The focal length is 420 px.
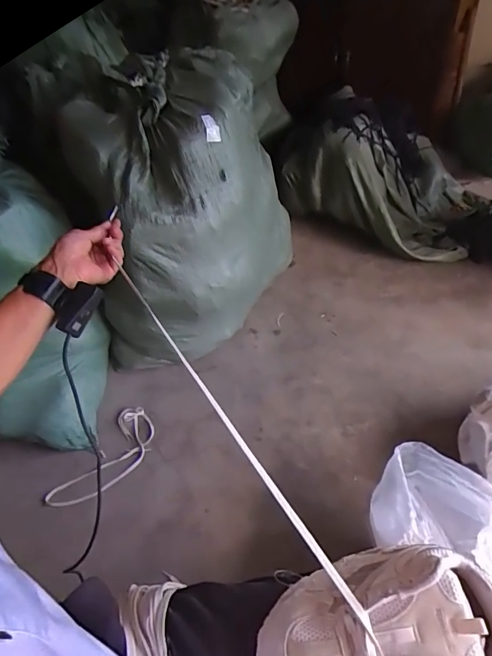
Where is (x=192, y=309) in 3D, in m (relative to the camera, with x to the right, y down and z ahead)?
(-0.143, -0.049, 1.121)

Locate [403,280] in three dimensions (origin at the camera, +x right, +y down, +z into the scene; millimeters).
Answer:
(569, -171, 1520)

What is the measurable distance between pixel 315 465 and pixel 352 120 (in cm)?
120.4

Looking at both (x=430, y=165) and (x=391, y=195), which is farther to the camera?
(x=430, y=165)

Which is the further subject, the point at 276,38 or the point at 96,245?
the point at 276,38

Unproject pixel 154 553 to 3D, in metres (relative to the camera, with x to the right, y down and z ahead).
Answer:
(-0.212, 0.521, 0.970)

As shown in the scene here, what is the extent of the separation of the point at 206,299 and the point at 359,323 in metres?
0.583

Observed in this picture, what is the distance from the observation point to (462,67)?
6.724 feet

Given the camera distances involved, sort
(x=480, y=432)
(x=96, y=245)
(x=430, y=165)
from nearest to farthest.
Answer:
(x=96, y=245)
(x=480, y=432)
(x=430, y=165)

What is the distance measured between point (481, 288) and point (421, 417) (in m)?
0.610

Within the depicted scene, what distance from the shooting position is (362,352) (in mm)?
1354

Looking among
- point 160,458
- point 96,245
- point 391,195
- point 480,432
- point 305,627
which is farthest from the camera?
point 391,195

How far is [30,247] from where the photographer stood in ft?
3.508

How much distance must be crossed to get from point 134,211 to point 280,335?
25.24 inches

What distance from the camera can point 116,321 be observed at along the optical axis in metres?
1.176

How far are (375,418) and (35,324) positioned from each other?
3.006ft

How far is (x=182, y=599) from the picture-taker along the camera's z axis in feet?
1.519

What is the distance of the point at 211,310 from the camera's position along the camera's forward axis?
1149 millimetres

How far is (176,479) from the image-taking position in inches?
42.19

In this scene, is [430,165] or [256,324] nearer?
[256,324]

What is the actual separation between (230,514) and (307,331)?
25.56 inches

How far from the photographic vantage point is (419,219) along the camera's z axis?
66.11 inches

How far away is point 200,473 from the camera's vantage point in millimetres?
1073
